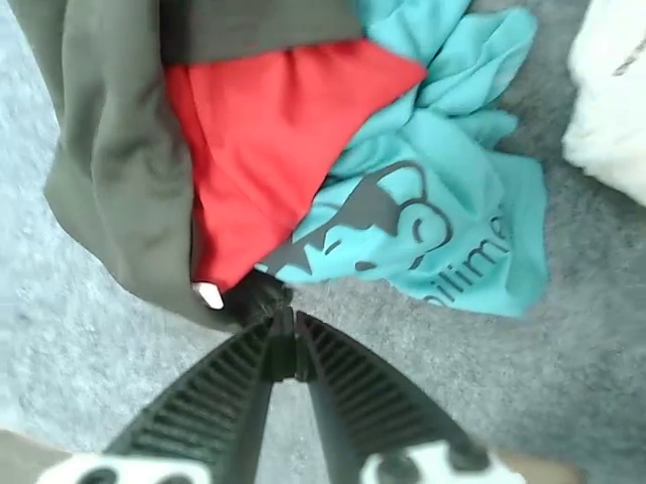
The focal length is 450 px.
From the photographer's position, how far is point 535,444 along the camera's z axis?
0.812ft

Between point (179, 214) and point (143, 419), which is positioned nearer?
point (143, 419)

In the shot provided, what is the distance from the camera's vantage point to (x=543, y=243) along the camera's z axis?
23.5cm

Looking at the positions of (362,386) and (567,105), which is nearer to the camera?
(362,386)

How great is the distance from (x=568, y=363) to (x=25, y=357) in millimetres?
325

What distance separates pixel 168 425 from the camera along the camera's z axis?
86mm

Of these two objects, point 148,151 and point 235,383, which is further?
point 148,151

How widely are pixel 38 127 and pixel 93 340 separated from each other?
13.4 cm

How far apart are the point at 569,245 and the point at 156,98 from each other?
0.207m

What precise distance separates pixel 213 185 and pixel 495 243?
134 mm

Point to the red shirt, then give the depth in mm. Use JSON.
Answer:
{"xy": [267, 152], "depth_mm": 195}

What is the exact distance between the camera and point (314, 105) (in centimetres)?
19.2

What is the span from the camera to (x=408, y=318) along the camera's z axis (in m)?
0.252

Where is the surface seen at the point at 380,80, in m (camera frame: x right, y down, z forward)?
(0.024, -0.068, 0.189)

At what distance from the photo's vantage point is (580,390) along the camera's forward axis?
0.241m

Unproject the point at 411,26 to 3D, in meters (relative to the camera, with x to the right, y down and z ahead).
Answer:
(0.040, -0.096, 0.204)

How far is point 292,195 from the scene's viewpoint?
0.202 m

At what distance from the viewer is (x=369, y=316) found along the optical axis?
25.5 cm
